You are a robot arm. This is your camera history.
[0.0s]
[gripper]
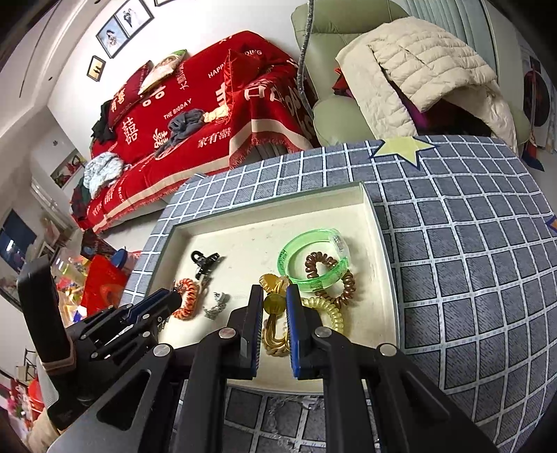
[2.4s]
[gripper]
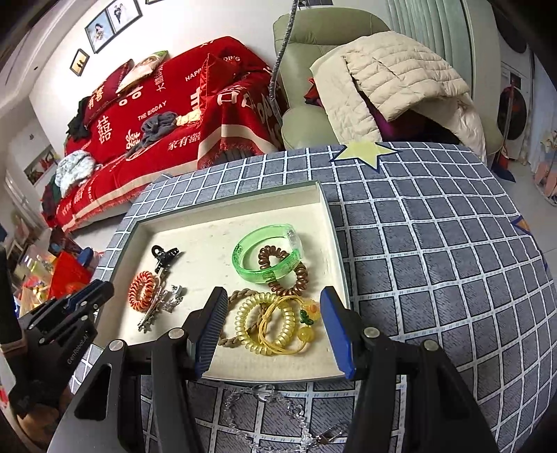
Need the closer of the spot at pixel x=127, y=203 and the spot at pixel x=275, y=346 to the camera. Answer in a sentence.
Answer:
Looking at the spot at pixel x=127, y=203 and the spot at pixel x=275, y=346, what sits nearer the lens is the spot at pixel x=275, y=346.
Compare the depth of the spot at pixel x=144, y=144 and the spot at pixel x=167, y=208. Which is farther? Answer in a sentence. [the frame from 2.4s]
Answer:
Of the spot at pixel x=144, y=144 and the spot at pixel x=167, y=208, the one sitting further away is the spot at pixel x=144, y=144.
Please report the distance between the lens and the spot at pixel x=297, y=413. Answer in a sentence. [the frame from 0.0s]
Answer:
The range from the camera to the spot at pixel x=297, y=413 is 13.9 centimetres.
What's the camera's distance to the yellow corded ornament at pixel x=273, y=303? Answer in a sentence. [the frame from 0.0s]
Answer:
The photo places the yellow corded ornament at pixel x=273, y=303 at a depth of 12.3 centimetres.
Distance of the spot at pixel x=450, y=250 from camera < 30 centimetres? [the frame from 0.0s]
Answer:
Yes
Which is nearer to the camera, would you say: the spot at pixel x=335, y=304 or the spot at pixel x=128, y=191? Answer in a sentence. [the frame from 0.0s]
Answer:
The nearer to the camera, of the spot at pixel x=335, y=304 and the spot at pixel x=128, y=191, is the spot at pixel x=335, y=304.
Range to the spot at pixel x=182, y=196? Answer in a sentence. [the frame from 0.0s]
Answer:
From where the picture was taken, the spot at pixel x=182, y=196 is about 44.9 centimetres away.
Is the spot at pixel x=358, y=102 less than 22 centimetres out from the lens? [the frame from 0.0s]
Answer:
No
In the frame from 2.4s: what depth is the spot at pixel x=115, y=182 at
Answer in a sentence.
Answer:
The camera sees the spot at pixel x=115, y=182 at a depth of 108.6 centimetres.
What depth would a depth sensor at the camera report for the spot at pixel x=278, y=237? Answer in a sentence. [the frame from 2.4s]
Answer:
The photo places the spot at pixel x=278, y=237 at a depth of 24.8 centimetres.
